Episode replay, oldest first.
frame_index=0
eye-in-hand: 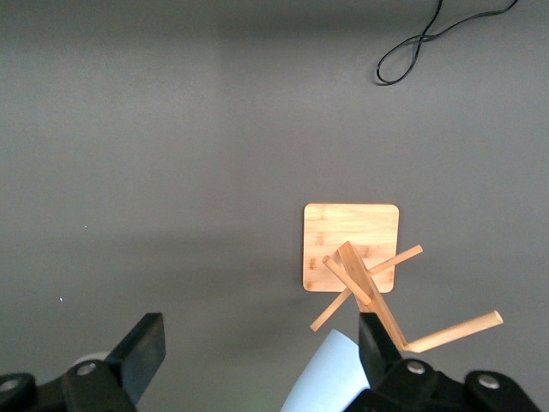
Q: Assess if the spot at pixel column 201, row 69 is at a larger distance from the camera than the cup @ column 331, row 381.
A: Yes
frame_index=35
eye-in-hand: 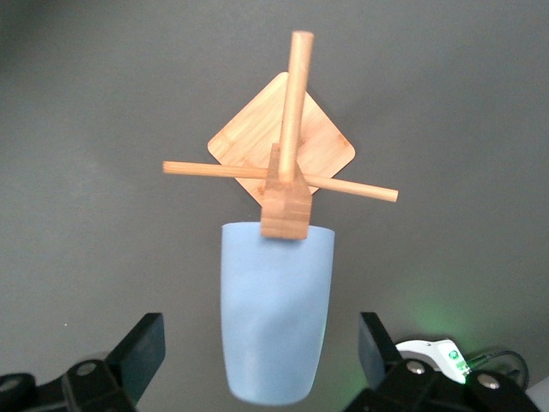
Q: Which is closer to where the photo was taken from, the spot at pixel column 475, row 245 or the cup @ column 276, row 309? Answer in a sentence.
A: The nearer one is the cup @ column 276, row 309.
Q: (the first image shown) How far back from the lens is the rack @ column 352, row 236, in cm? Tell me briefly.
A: Around 58.3 cm.
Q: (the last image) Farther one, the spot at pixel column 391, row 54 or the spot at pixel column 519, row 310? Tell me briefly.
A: Probably the spot at pixel column 519, row 310.
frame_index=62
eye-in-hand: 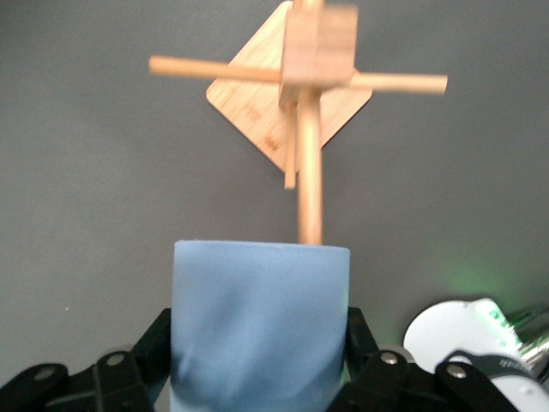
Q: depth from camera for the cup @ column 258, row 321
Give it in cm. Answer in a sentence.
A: Its depth is about 10.3 cm.
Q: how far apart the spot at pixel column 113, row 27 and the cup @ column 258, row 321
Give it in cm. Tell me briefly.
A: Roughly 46.2 cm.
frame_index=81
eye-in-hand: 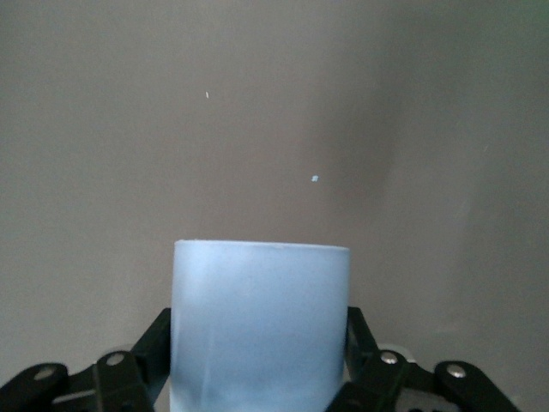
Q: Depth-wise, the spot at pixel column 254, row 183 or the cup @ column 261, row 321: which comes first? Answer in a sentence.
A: The cup @ column 261, row 321 is in front.
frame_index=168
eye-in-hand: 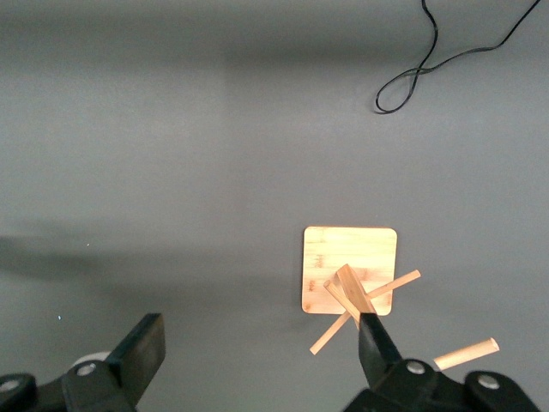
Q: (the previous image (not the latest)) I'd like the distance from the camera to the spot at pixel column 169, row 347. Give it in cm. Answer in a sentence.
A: The depth is 13.8 cm.
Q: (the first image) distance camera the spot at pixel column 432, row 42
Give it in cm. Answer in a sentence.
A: Its depth is about 52.5 cm.
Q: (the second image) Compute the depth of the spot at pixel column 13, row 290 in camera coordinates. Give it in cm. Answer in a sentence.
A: I'd say 55.2 cm.
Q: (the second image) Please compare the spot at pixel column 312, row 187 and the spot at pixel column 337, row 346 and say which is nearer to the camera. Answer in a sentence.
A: The spot at pixel column 312, row 187 is closer to the camera.
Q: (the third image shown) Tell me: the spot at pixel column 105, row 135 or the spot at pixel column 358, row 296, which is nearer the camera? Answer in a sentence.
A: It's the spot at pixel column 105, row 135.
